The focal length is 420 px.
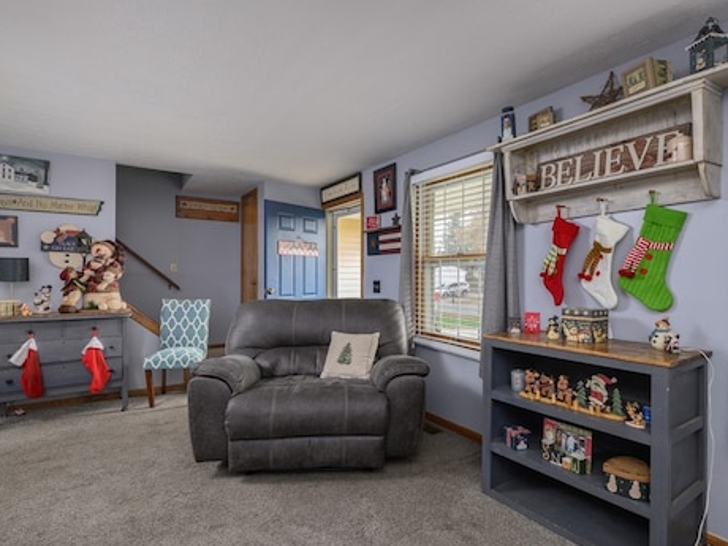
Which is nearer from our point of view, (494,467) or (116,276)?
(494,467)

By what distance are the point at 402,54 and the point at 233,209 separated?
13.3 feet

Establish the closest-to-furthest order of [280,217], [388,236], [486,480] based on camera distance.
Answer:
1. [486,480]
2. [388,236]
3. [280,217]

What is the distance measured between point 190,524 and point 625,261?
2445 mm

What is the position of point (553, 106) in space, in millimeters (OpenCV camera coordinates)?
(1138, -991, 2451)

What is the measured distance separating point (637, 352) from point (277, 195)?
3.93m

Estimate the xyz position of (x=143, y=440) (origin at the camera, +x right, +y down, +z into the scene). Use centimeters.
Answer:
(-156, 120, 302)

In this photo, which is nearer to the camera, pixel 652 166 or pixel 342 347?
pixel 652 166

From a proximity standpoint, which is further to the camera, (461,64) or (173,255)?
(173,255)

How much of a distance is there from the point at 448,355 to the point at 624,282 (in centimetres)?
149

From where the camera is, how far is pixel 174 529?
1.93 m

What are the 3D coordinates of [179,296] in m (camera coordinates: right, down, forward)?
(-2.28, 0.30, 5.30)

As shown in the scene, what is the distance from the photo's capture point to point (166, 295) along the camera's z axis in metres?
5.22

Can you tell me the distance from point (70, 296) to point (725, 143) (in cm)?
471

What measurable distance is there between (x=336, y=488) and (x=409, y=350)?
119cm

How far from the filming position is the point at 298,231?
16.0ft

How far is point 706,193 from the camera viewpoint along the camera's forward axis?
1739 millimetres

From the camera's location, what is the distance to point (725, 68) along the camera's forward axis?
155cm

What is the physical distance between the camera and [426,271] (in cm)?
354

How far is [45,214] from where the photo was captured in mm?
3907

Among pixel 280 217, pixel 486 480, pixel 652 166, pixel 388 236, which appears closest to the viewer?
pixel 652 166

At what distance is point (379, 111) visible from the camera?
2.78 m

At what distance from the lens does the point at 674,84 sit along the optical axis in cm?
167
